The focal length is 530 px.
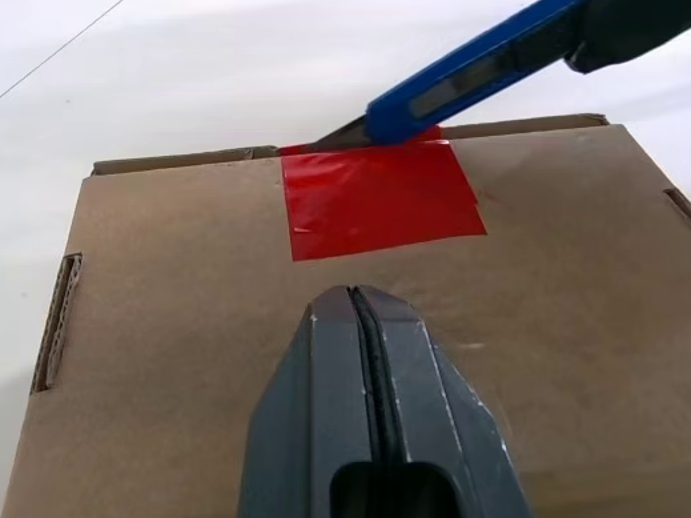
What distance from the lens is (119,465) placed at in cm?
8.9

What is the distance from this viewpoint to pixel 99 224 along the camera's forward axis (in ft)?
0.41

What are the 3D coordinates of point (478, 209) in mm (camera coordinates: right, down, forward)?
(32, -12, 130)

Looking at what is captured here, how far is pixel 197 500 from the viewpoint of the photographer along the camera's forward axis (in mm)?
85

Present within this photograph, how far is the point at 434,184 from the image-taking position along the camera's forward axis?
5.30 inches

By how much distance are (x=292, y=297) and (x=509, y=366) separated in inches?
1.82

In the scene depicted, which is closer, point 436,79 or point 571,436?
point 571,436

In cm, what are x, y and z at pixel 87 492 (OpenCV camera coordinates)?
(-4.4, 4.0, 8.6)

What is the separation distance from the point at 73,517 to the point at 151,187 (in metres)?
0.08

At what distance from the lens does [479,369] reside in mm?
103

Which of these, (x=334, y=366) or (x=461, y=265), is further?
(x=461, y=265)

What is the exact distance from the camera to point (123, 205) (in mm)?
128

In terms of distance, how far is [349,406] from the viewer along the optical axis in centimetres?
6.1

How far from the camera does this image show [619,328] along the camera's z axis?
11.1 centimetres

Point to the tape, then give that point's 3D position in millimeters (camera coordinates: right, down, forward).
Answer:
(377, 200), at (8, -14, 130)

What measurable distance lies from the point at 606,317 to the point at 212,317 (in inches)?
3.29

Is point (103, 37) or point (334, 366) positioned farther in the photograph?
point (103, 37)

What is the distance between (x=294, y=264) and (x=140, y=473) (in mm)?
53
